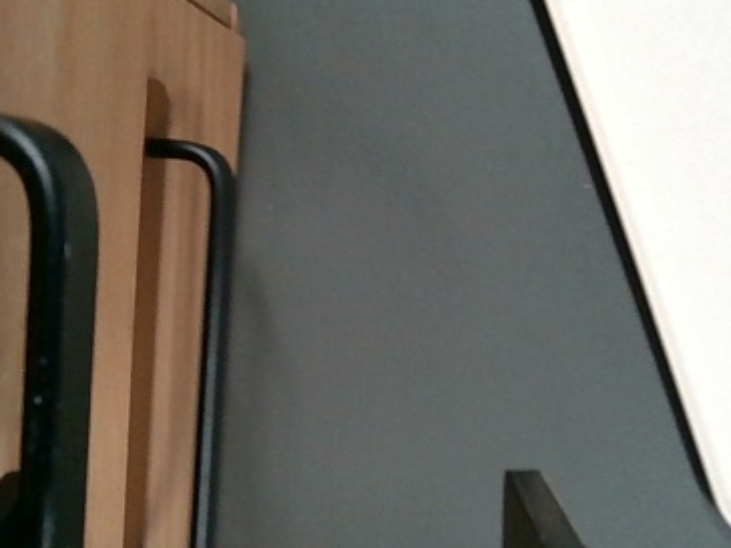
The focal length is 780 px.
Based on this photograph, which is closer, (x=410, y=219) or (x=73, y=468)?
(x=73, y=468)

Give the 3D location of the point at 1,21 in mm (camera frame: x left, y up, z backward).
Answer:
(88, 61, -177)

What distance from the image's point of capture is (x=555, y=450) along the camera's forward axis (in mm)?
398

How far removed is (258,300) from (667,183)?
211mm

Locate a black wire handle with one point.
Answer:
[57,360]

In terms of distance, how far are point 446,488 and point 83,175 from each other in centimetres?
31.3

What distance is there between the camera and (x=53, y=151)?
0.441 feet

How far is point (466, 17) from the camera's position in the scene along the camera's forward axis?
1.241 feet

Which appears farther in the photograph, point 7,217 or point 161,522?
point 161,522

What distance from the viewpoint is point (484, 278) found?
39.3 cm

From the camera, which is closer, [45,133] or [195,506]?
[45,133]

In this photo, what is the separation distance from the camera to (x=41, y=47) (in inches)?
7.77

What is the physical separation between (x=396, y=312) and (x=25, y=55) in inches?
9.71

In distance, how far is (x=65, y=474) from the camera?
0.130 meters

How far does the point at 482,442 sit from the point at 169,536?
0.164 m

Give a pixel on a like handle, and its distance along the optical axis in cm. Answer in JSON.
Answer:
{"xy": [207, 360], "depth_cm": 28.4}

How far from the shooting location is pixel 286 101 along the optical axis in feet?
1.297

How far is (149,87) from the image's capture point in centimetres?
27.2

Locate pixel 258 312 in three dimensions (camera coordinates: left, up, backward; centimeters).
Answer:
(5.8, -2.0, -41.1)
